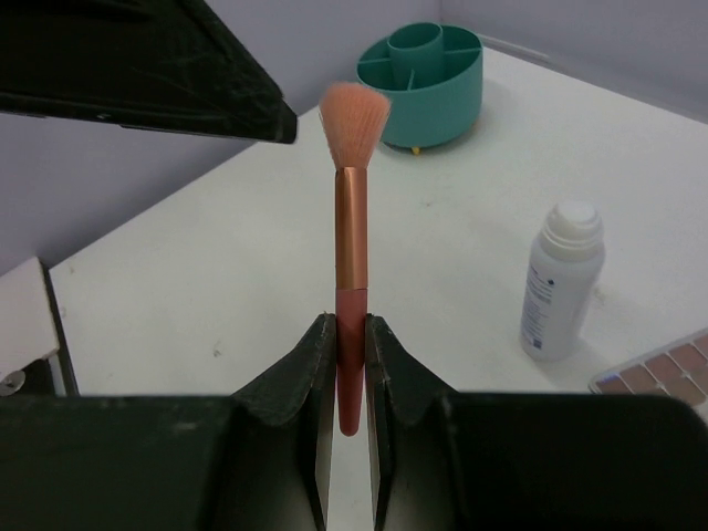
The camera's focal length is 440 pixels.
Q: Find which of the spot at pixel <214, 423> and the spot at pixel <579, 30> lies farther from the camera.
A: the spot at pixel <579, 30>
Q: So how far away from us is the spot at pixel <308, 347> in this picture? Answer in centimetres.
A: about 10.9 centimetres
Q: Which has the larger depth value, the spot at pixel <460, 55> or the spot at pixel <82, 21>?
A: the spot at pixel <460, 55>
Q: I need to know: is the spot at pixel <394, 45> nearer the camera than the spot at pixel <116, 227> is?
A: yes
